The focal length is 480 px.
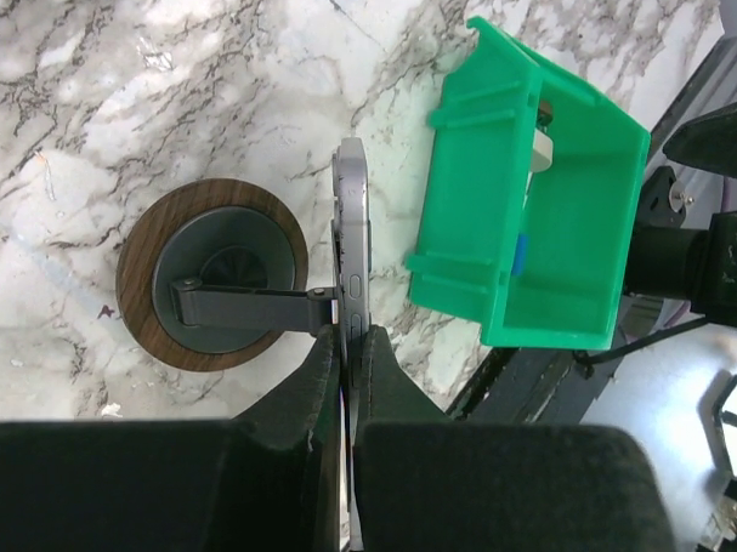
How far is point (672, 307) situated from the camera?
50.3 centimetres

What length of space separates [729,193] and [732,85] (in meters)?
0.119

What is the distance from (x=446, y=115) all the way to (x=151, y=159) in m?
0.163

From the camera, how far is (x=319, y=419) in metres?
0.079

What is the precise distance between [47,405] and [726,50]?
2.216 ft

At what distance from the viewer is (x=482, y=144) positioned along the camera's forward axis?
0.845ft

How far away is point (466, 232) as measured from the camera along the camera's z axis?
0.855 ft

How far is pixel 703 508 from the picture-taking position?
2.059 ft

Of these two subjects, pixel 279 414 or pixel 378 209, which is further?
pixel 378 209

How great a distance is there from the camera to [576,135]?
0.325 m

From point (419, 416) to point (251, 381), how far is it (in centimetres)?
19.6

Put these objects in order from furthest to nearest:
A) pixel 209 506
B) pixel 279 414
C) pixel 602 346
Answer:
pixel 602 346 → pixel 279 414 → pixel 209 506

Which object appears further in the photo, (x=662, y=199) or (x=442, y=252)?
(x=662, y=199)

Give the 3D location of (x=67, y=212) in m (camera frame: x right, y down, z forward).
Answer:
(-0.128, -0.027, 0.203)

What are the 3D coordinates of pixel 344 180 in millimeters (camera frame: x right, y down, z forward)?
(-5, -21, 105)

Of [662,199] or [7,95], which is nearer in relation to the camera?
[7,95]

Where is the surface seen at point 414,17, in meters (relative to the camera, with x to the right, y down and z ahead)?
(0.028, -0.155, 0.282)

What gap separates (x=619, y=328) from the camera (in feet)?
1.490

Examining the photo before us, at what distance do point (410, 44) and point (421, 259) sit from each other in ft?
0.423

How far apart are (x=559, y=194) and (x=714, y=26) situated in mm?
330

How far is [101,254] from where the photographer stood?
21.2 cm

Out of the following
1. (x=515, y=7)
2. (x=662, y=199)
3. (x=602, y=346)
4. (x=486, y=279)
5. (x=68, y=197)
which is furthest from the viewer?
(x=662, y=199)

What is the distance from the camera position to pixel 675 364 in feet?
1.722
